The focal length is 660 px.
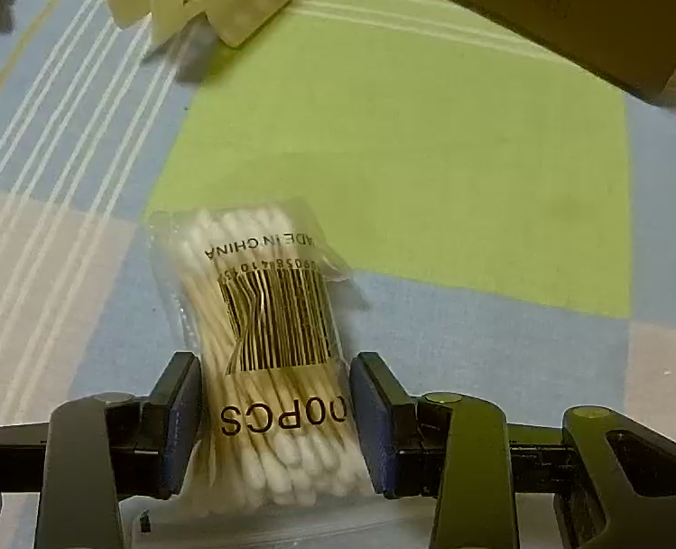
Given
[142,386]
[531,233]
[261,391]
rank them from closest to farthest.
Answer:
[261,391]
[142,386]
[531,233]

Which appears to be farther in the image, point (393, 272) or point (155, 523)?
point (393, 272)

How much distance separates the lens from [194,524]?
136mm

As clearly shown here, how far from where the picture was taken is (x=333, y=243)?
0.190m

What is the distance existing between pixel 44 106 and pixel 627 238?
0.638 ft

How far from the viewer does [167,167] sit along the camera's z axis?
19.9cm

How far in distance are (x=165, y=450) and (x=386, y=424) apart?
1.33 inches

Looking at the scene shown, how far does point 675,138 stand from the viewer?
0.696 feet

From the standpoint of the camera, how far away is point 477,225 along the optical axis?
194 mm

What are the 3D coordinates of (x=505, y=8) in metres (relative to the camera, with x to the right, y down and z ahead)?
(0.062, -0.093, 0.223)

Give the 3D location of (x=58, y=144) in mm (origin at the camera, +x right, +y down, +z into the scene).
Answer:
(-90, -41, 201)

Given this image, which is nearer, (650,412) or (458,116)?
(650,412)

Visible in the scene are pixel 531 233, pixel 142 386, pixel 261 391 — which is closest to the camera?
pixel 261 391

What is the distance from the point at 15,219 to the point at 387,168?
4.51 inches

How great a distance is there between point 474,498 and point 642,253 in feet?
0.474

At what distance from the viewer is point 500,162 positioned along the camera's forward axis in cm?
20.5

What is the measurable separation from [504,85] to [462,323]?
8.9cm

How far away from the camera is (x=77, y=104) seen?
0.209m

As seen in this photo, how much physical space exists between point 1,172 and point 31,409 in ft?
0.263

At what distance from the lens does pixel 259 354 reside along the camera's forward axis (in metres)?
0.132

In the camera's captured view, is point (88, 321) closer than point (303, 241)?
No

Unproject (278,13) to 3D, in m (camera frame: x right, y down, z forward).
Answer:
(-0.021, -0.094, 0.229)

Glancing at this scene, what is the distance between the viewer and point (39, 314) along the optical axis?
0.175 metres
